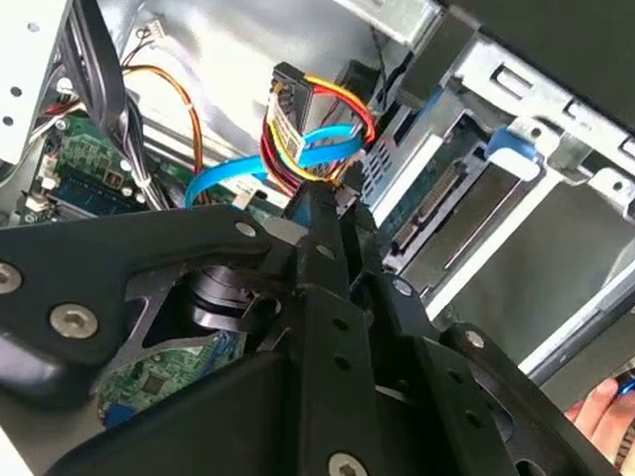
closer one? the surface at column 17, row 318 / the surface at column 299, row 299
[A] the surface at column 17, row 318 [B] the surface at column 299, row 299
A
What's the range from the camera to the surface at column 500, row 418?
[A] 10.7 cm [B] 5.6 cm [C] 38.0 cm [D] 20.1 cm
A
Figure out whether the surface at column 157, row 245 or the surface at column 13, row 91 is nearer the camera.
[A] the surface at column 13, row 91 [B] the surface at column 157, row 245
B
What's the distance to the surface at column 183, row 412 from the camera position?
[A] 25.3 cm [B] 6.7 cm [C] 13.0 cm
B
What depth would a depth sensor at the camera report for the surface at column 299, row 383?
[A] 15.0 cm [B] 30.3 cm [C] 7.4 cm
C
